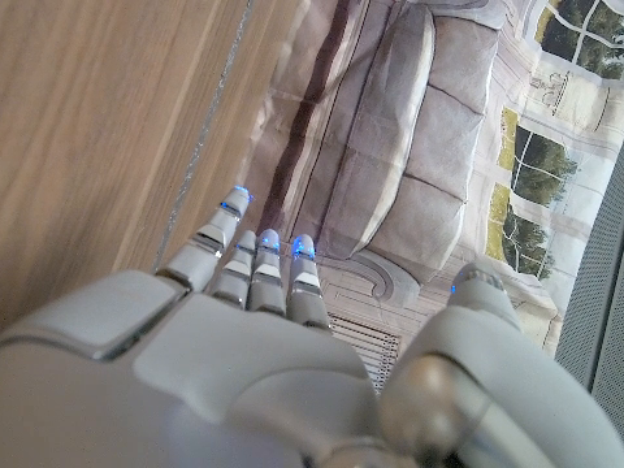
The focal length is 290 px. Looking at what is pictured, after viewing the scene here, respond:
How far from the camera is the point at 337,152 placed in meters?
0.568

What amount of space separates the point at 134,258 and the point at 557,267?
859 millimetres

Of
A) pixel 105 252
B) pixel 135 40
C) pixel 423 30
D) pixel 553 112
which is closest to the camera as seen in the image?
pixel 135 40

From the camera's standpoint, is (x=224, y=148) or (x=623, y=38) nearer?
(x=224, y=148)

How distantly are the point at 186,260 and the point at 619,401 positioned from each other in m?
1.639

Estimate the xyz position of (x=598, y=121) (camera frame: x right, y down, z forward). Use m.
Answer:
(0.680, -0.246, 0.737)

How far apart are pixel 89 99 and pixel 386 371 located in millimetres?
628

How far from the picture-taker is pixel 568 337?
1.242 m

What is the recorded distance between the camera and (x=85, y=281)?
19.0cm

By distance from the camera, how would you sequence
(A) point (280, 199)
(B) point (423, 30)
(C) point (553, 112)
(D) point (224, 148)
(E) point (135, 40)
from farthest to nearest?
(C) point (553, 112) → (B) point (423, 30) → (A) point (280, 199) → (D) point (224, 148) → (E) point (135, 40)

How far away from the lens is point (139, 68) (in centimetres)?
17.7

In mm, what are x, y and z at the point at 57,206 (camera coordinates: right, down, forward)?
(-133, -13, 146)

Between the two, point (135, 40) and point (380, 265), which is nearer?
point (135, 40)

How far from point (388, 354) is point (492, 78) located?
59.5 cm

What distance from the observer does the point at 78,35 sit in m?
0.128

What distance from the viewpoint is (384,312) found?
626 millimetres

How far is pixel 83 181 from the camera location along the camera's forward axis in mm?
159

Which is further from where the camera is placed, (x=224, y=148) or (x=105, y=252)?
(x=224, y=148)

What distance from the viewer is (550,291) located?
699mm

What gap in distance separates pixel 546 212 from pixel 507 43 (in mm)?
368

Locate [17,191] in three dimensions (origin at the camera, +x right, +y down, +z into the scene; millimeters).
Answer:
(-129, -17, 122)

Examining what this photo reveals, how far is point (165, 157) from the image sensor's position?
0.819 feet

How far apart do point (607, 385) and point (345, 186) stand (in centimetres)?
136.0
